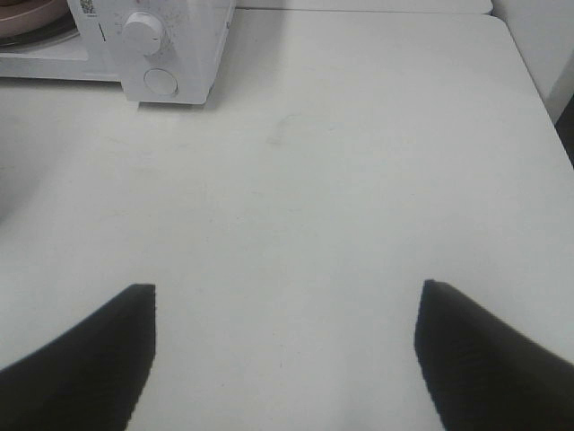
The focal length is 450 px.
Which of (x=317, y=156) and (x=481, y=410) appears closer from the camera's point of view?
(x=481, y=410)

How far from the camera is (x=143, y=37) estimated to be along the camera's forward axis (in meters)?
0.44

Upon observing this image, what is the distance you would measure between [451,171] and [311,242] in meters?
0.17

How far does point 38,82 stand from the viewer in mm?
572

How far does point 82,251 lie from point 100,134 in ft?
0.53

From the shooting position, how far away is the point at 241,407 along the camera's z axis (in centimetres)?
32.7

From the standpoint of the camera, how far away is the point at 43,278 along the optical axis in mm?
395

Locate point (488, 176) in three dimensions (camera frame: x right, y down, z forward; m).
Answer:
(0.209, -0.022, 0.468)

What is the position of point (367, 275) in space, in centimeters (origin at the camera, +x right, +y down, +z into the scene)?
(7.1, 6.8, 39.4)

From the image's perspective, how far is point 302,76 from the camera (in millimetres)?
580

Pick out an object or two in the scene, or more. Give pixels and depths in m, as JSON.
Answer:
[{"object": "microwave", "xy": [166, 46], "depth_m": 0.464}]

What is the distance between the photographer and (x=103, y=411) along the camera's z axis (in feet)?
0.29

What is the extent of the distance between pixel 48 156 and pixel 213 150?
0.18 meters

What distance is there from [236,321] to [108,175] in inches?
8.62

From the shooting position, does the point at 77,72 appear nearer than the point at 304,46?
Yes

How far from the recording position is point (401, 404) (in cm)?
32.8

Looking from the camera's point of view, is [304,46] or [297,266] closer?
[297,266]

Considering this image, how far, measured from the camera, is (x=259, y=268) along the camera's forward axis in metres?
0.40
